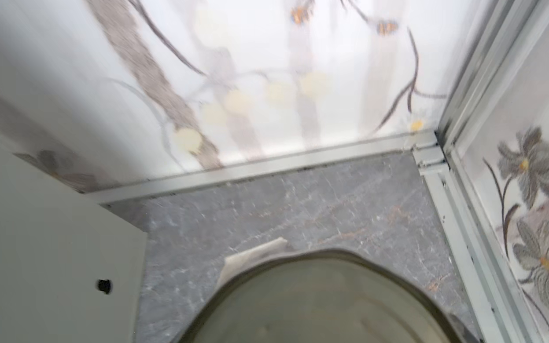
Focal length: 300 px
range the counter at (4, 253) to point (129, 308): 16cm.
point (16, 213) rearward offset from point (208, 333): 20cm.
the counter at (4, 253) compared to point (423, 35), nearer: The counter at (4, 253).
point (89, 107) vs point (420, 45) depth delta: 5cm.
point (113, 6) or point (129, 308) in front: Point (113, 6).
